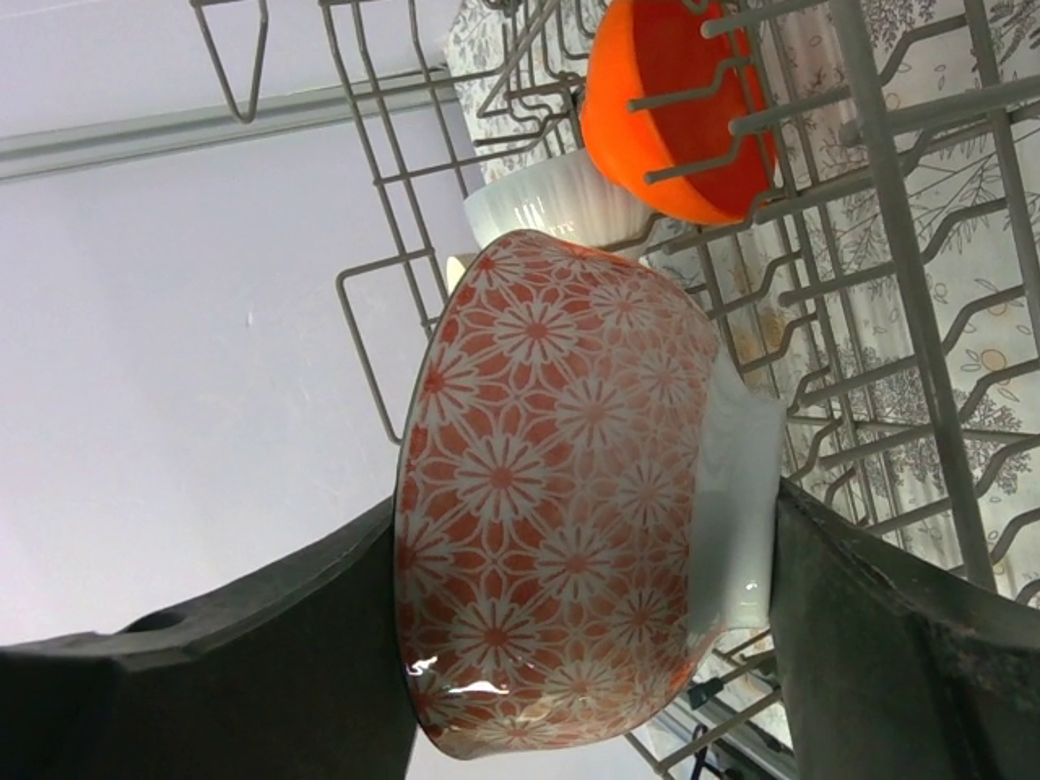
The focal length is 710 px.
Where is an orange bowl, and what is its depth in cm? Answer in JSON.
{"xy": [652, 57], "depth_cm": 26.5}
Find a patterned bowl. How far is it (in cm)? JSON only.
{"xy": [590, 472], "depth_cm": 11.0}
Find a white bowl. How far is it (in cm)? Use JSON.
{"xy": [556, 199], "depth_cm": 34.8}
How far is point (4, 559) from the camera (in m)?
0.645
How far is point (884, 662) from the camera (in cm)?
7.5
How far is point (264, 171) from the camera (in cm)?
73.2
